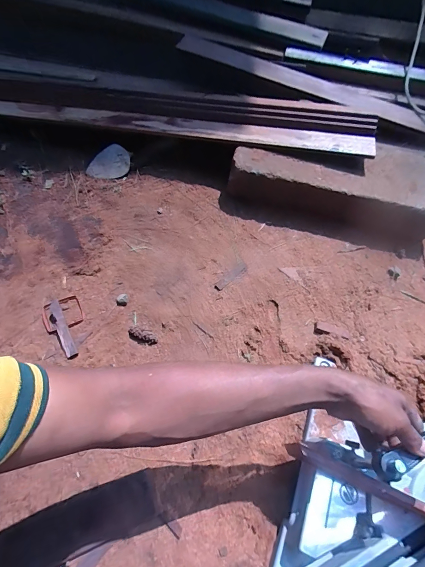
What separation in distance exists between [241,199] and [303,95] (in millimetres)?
323

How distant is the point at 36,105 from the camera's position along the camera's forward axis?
75.7cm

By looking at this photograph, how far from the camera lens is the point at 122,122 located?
0.730 m

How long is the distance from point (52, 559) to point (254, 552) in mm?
287

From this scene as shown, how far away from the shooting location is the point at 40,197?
739 millimetres

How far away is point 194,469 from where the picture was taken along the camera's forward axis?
0.499 metres

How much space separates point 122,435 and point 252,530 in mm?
318

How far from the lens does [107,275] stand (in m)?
0.663

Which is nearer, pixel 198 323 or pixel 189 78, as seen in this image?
pixel 198 323

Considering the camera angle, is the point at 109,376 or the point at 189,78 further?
the point at 189,78

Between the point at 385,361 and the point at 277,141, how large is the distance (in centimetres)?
53.6

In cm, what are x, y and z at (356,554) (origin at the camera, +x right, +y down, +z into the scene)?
(19.2, 36.1, 40.6)

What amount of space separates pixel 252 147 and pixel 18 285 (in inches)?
23.73

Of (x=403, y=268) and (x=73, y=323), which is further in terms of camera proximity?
(x=403, y=268)

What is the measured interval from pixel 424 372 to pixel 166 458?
0.500 meters

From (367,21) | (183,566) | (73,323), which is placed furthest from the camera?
(367,21)

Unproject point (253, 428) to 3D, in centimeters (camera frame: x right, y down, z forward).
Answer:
(7.1, 25.3, 53.0)

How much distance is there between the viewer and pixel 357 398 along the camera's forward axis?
33.7 cm

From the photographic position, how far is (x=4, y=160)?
757 millimetres

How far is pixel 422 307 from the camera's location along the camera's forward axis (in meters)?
0.662

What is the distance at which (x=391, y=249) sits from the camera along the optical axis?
72.8 centimetres

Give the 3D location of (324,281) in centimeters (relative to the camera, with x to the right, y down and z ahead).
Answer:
(24.6, -0.5, 67.1)

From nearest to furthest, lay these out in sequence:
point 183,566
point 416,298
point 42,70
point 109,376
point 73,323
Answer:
point 109,376
point 183,566
point 73,323
point 416,298
point 42,70
